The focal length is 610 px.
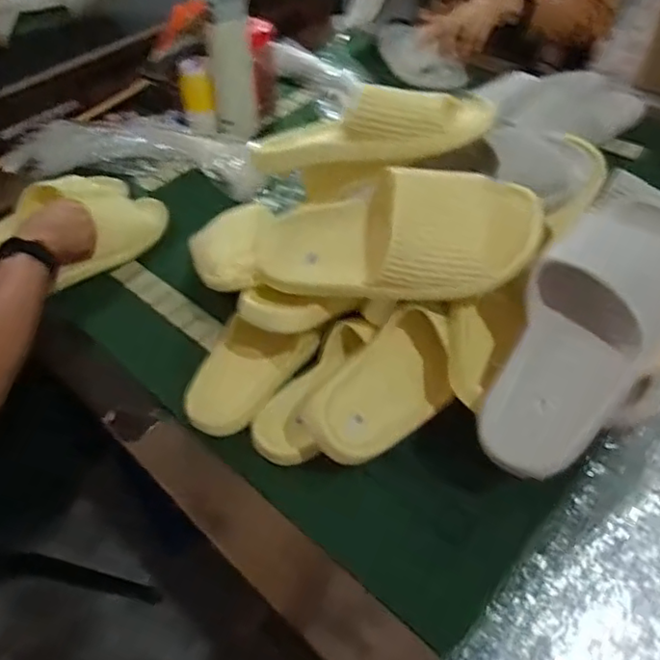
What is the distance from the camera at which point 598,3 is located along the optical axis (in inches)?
42.98

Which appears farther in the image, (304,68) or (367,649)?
(304,68)

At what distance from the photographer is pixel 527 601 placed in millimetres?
492

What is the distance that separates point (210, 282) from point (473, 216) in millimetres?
273

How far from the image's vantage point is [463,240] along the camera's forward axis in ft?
1.741

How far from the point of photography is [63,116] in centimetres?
99.7

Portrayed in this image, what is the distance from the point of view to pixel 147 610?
1.077 m

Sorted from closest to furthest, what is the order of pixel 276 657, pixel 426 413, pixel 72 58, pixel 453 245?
pixel 453 245 → pixel 426 413 → pixel 276 657 → pixel 72 58

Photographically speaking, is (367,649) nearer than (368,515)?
Yes

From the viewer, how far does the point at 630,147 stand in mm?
908

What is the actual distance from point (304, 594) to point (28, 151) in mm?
829

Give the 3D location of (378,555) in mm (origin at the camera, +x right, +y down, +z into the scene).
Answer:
(45, 210, 561)

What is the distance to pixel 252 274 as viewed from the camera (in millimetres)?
606

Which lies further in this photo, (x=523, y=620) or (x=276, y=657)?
(x=276, y=657)

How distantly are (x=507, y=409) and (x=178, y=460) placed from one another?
31.7 cm

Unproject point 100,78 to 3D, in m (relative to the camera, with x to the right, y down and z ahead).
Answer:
(-0.385, -0.421, 1.016)

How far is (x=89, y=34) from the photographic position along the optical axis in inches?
39.95

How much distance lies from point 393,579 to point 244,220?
383 mm

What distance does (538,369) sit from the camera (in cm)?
51.2

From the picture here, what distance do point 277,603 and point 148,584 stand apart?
2.203ft

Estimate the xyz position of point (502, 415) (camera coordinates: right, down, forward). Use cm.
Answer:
(14.2, 7.1, 50.8)

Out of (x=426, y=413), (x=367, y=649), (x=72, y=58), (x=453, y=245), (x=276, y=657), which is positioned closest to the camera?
(x=367, y=649)

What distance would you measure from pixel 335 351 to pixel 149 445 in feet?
0.702
